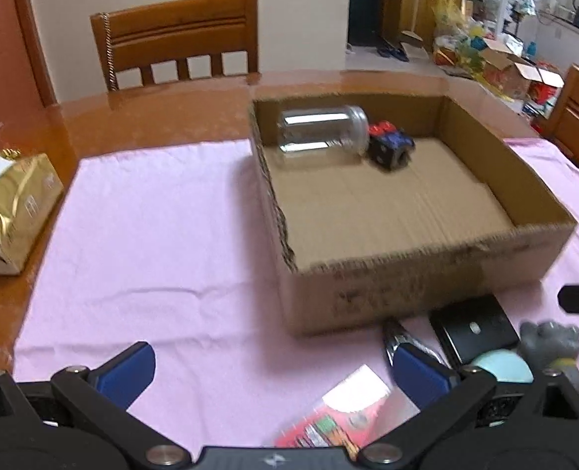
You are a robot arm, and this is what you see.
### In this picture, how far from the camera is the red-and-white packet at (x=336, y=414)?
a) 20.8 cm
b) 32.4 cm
a) 20.8 cm

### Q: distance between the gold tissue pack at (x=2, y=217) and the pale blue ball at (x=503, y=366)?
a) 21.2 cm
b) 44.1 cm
b) 44.1 cm

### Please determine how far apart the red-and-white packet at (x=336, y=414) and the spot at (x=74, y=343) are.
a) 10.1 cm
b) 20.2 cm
b) 20.2 cm

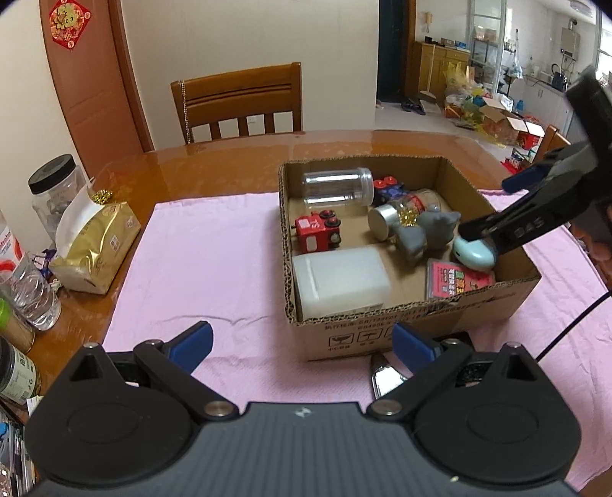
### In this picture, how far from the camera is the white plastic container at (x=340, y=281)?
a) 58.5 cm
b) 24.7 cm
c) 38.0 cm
b) 24.7 cm

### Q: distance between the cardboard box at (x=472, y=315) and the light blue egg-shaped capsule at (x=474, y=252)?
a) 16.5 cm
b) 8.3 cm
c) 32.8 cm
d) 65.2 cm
b) 8.3 cm

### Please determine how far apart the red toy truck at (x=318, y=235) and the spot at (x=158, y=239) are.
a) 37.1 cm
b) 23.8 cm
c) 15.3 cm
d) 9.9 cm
b) 23.8 cm

